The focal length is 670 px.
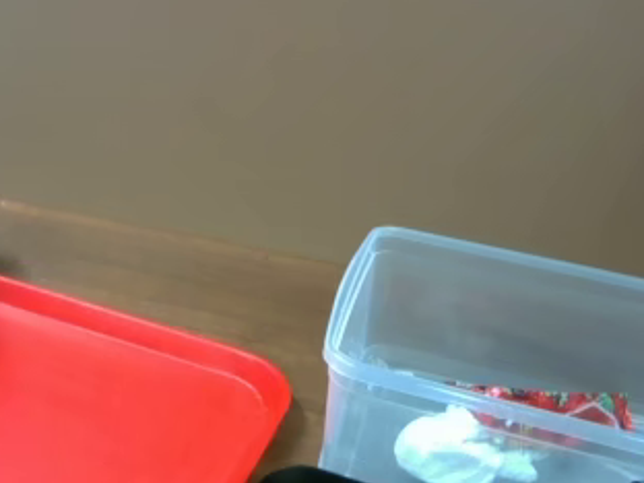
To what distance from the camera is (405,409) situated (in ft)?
0.943

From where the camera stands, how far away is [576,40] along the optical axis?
54.1 cm

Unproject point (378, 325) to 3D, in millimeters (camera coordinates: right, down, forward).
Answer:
(39, 59, 469)

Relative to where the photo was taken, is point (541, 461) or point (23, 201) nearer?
point (541, 461)

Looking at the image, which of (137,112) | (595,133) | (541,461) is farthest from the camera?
(137,112)

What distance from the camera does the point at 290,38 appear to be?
1.881 ft

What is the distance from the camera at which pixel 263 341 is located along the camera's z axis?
1.603 ft

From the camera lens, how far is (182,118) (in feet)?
2.012

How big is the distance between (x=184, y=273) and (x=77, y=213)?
0.162 metres

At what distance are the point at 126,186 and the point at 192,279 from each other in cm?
14.4

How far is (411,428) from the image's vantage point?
29.2 centimetres

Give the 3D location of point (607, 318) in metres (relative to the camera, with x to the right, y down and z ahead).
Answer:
(0.182, 0.050, 0.432)

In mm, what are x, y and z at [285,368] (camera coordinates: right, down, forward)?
(-26, 88, 462)

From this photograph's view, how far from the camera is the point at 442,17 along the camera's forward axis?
1.802 ft

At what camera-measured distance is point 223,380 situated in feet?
1.423

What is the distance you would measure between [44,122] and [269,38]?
0.778 ft

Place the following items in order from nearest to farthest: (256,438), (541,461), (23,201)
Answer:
(541,461) < (256,438) < (23,201)

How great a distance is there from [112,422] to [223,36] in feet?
1.140

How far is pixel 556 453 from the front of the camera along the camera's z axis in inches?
11.02

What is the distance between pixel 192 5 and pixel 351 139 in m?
0.178

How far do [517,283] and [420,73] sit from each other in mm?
217

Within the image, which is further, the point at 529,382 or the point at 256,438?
the point at 529,382
